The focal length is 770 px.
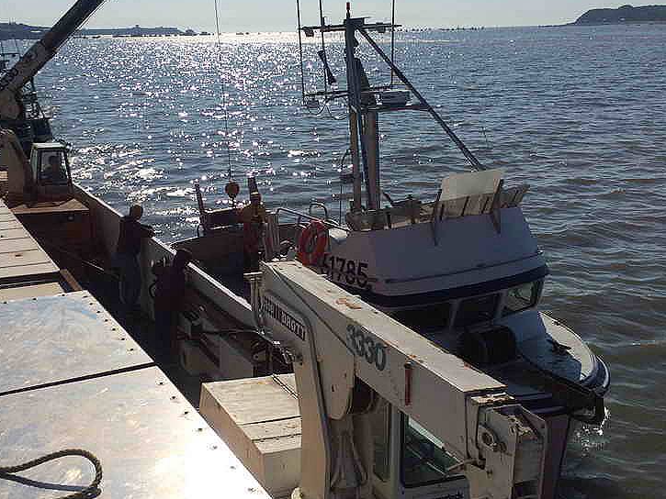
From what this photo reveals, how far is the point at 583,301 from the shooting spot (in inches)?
709

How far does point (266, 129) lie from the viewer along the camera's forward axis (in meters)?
50.2

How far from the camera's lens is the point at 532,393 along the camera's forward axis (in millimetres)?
9993

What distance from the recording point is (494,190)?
1119 centimetres

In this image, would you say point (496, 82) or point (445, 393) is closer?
point (445, 393)

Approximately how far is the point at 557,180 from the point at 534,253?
19.1 m

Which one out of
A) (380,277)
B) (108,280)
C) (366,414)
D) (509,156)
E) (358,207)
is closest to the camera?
(366,414)

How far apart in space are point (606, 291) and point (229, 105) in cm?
5365

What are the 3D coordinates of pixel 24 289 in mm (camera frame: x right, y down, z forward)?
(-2834, 366, 6936)

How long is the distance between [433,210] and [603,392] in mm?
3278

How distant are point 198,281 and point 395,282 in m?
3.83

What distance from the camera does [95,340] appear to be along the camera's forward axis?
5198mm

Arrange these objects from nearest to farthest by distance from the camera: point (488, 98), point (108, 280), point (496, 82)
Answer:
point (108, 280), point (488, 98), point (496, 82)

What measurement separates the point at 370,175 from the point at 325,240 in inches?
67.3

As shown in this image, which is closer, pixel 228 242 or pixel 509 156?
pixel 228 242

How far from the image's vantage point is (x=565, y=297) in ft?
59.6

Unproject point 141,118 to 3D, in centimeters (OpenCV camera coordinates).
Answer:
(-1452, -995, 5804)

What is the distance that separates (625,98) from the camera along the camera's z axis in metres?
56.3

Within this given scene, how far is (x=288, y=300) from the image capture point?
5722mm

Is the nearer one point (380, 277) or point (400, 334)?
point (400, 334)

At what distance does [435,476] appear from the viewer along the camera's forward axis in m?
6.56

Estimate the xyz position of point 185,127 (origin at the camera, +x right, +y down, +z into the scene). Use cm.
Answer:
(-1008, -830, 5223)

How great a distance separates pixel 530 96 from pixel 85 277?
174 ft
